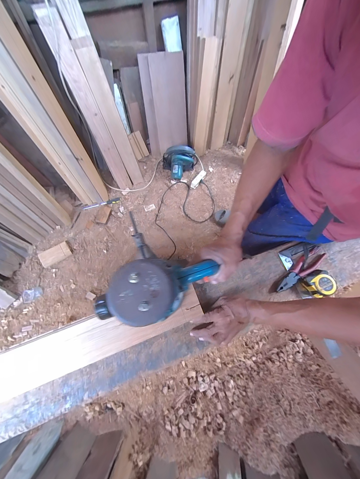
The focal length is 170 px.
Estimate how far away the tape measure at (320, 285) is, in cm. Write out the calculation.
Opposite edges: (310, 273), (331, 295)
Real size across the line of sight ≈ 8.6 cm
Size in pixels = √((331 - 310)² + (295 - 273)²) = 30 px
Depth = focal length × real size / size in pixels = 170 × 8.6 / 30 = 48.7 cm
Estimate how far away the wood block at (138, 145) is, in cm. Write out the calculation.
Opposite edges: (132, 132), (144, 158)
Real size across the line of sight ≈ 22.0 cm
Size in pixels = √((144 - 132)² + (158 - 132)²) = 29 px
Depth = focal length × real size / size in pixels = 170 × 22.0 / 29 = 129.0 cm
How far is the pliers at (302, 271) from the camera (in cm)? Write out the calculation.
Opposite edges: (315, 245), (281, 291)
Real size across the line of sight ≈ 16.5 cm
Size in pixels = √((315 - 281)² + (291 - 245)²) = 57 px
Depth = focal length × real size / size in pixels = 170 × 16.5 / 57 = 49.2 cm
